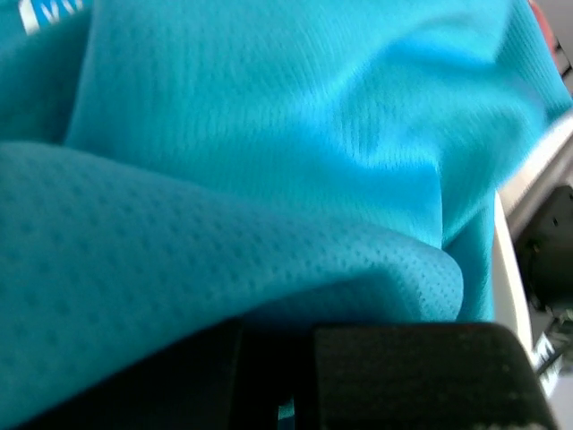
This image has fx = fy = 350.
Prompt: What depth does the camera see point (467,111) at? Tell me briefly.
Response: Depth: 11.0 cm.

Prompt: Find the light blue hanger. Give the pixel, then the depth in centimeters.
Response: I don't see a light blue hanger.

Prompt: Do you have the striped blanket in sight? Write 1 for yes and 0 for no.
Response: 0

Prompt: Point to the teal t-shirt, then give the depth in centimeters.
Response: (269,134), 8.3 cm

